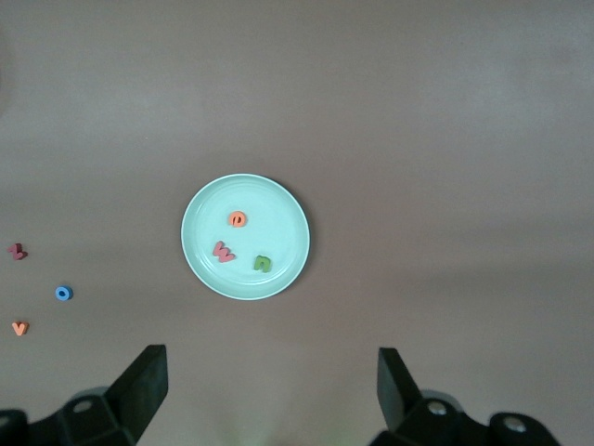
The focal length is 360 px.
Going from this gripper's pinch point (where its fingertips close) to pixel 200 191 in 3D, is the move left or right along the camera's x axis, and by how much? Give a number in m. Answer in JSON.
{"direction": "left", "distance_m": 0.136}

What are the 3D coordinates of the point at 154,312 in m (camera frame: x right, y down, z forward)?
(-0.248, 0.151, 0.612)

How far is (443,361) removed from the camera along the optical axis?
58.7 centimetres

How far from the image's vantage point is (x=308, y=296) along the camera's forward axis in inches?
22.94

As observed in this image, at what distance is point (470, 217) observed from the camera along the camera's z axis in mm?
536

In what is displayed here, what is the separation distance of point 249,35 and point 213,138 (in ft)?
0.508

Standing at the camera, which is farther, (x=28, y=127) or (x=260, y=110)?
(x=28, y=127)

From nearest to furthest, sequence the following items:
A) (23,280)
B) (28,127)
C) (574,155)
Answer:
(574,155), (28,127), (23,280)

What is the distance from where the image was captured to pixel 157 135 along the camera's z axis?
1.801 feet

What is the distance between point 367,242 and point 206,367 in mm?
355

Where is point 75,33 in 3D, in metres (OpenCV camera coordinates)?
(-0.332, -0.283, 0.528)

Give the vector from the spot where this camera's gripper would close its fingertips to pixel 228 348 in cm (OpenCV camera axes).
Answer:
(-11.0, 15.4, 45.1)

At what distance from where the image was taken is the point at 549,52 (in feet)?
1.588

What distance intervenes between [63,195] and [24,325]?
25.4 cm

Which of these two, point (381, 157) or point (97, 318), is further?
point (97, 318)

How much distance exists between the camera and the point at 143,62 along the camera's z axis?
1.734 ft

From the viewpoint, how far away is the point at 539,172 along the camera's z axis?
1.691 feet

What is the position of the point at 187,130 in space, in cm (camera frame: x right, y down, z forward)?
(-16.9, -14.2, 54.4)

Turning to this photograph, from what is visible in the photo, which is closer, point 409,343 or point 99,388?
point 409,343

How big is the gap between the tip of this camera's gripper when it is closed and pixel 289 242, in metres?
0.398

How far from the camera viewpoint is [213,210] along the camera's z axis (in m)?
0.559

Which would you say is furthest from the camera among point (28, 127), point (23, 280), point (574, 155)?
point (23, 280)

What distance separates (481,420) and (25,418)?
2.248ft

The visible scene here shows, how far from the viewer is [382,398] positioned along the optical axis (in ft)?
0.458

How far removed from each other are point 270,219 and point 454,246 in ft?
0.933

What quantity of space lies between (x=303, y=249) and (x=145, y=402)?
426mm

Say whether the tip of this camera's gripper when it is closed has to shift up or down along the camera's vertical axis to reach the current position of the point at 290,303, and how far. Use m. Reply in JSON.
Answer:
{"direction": "down", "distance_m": 0.069}
